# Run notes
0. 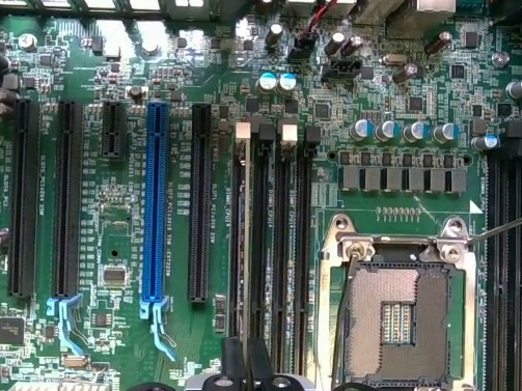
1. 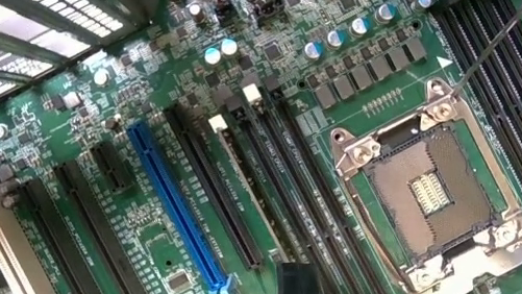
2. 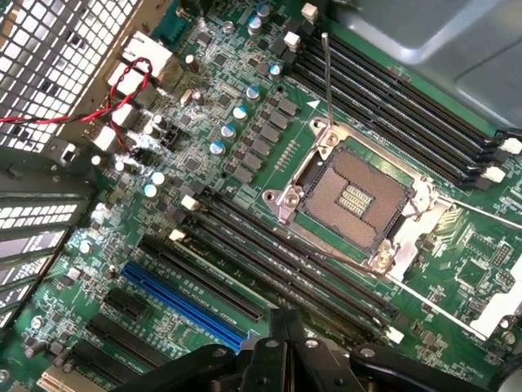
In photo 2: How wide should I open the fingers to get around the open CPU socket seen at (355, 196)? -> 5.9 cm.
